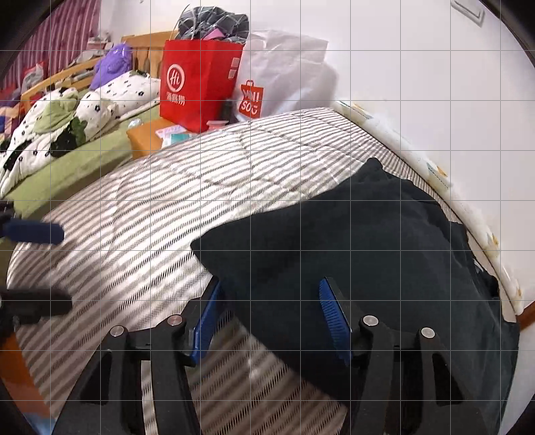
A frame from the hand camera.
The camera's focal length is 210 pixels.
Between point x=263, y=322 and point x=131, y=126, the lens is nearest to point x=263, y=322.
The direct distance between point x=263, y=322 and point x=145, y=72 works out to 136 cm.
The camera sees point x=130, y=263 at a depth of 12 cm.
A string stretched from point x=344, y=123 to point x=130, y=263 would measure 46 cm.
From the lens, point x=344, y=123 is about 40 cm away.
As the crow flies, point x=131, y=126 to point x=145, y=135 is 23 cm.
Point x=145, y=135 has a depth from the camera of 46 cm.
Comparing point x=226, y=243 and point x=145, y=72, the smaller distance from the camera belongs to point x=226, y=243.
